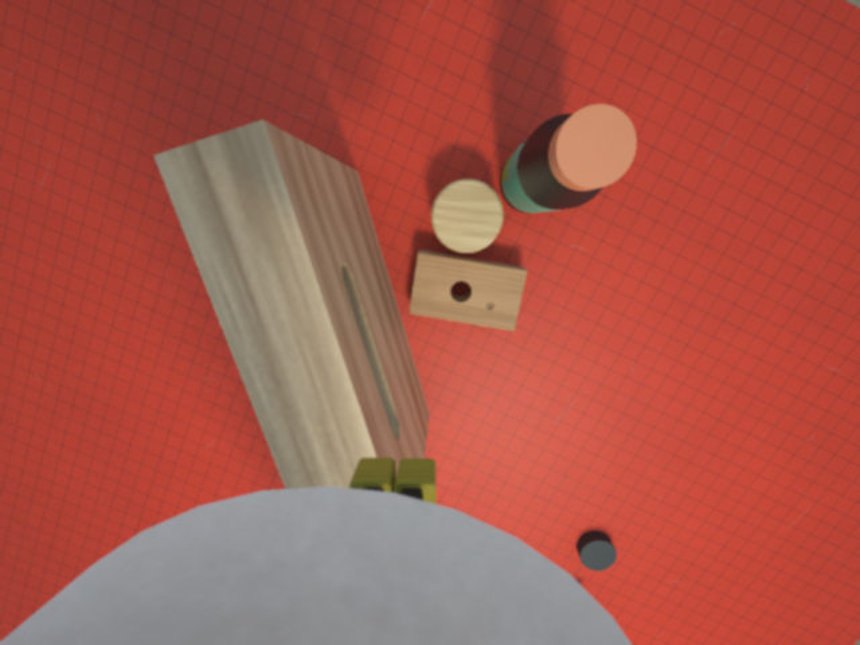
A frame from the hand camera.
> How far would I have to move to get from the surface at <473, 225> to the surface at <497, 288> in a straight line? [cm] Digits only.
5
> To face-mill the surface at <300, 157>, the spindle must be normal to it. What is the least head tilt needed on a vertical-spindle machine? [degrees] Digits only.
90
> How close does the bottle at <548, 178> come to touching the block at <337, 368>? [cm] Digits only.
9
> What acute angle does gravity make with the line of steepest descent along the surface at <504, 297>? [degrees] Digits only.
90
